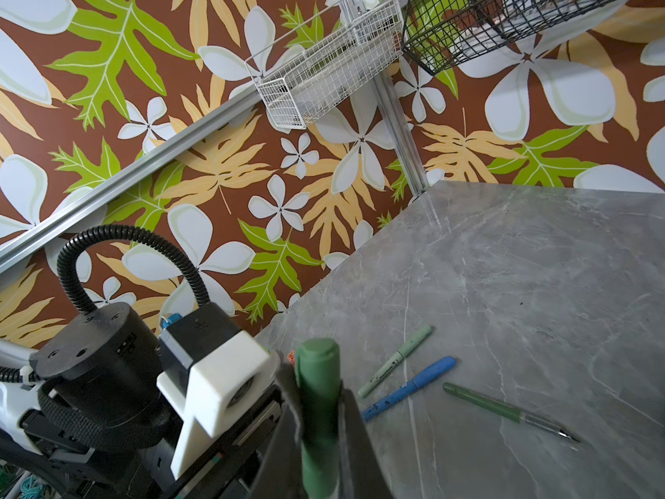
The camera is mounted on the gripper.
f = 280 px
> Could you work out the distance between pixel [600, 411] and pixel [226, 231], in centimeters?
62.5 cm.
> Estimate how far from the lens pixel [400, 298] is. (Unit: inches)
20.1 in.
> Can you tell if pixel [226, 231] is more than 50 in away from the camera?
No.
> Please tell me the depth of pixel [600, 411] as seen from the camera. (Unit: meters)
0.276 m.
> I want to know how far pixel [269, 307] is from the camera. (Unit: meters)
0.715 m.
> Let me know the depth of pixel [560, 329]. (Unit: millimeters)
346 mm.
